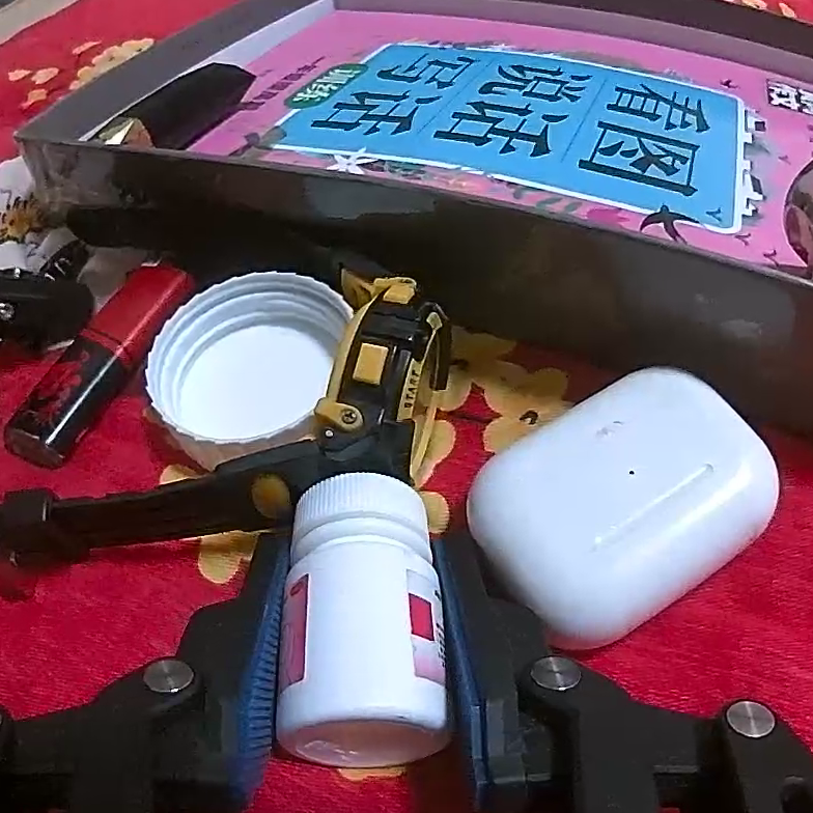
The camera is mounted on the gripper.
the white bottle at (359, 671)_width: 24 mm
